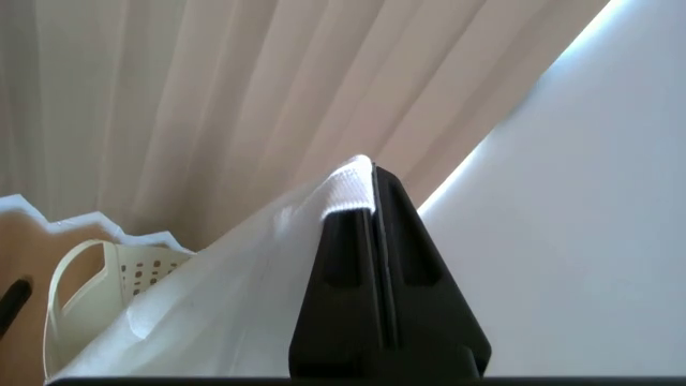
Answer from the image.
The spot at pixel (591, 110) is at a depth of 28in.
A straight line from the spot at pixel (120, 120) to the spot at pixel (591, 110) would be 41in long.
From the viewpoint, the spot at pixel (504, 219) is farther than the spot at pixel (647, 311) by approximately 11in.
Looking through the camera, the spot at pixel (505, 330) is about 29in away.
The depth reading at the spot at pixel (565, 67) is 30in.
